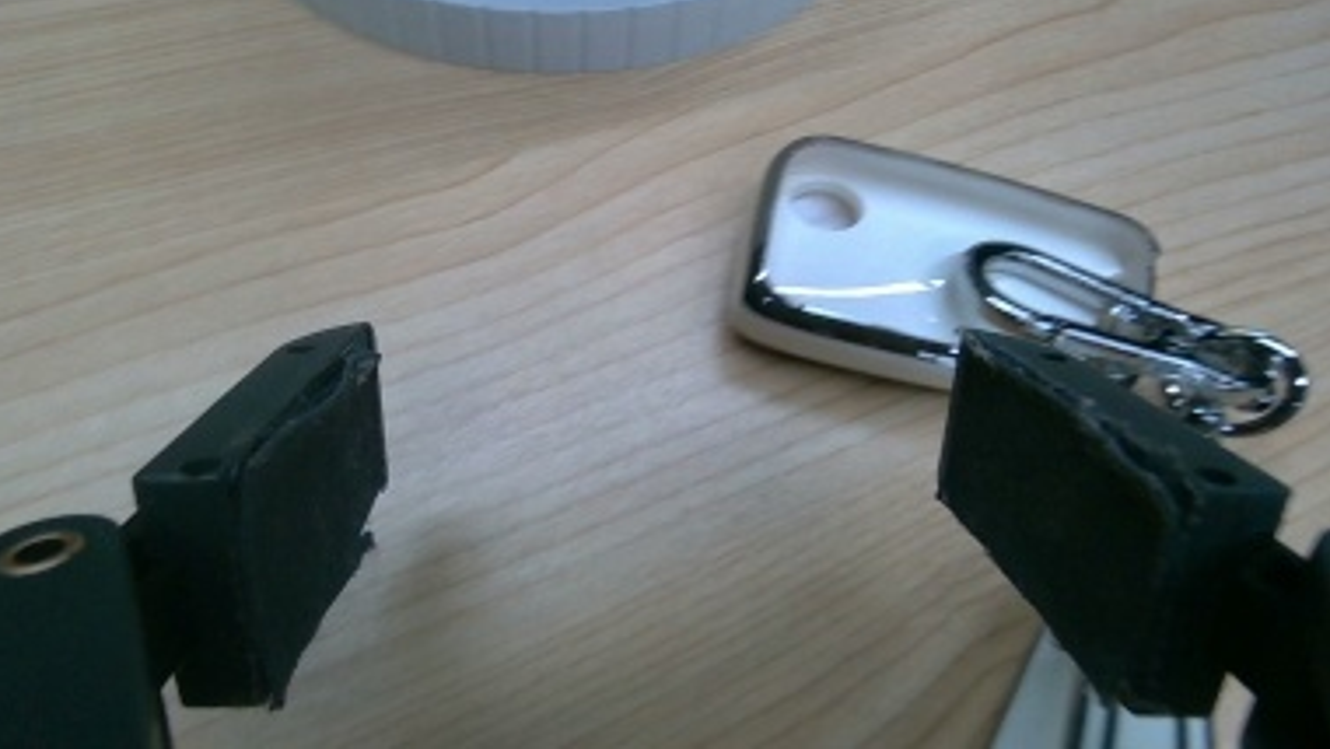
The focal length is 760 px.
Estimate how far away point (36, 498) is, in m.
0.12
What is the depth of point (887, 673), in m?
0.10
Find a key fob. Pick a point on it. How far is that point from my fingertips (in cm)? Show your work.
Where the fingertips would meet: at (656, 380), depth ≈ 11.4 cm
Key fob: at (918, 267), depth ≈ 12.8 cm
Forward = object depth - fingertip depth = 12.8 - 11.4 = 1.4 cm
Right of the fingertips ≈ 4.5 cm
Down from the fingertips ≈ -1.8 cm
Total distance = sqrt(forward^2 + right^2 + down^2) = sqrt(1.4^2 + 4.5^2 + (-1.8)^2) = 5.0 cm
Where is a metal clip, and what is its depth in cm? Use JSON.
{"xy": [1156, 337], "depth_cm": 11.7}
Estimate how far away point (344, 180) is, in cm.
14.9
